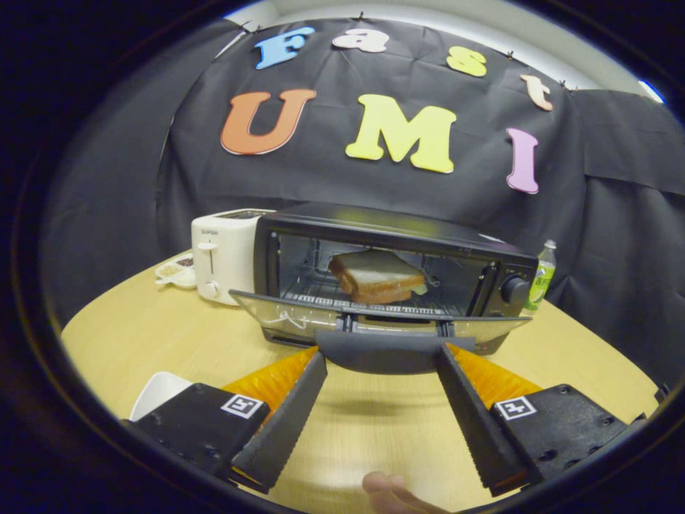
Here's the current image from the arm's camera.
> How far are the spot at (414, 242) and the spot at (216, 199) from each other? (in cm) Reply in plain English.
The vector from the spot at (414, 242) to the spot at (216, 199) has a length of 71.2 cm.
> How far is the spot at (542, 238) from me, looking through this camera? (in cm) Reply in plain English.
From the lens, the spot at (542, 238) is about 63.9 cm away.
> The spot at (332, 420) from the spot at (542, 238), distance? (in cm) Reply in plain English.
The vector from the spot at (332, 420) to the spot at (542, 238) has a length of 95.5 cm.
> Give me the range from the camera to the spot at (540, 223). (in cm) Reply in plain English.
The distance from the camera to the spot at (540, 223) is 62.9 cm.
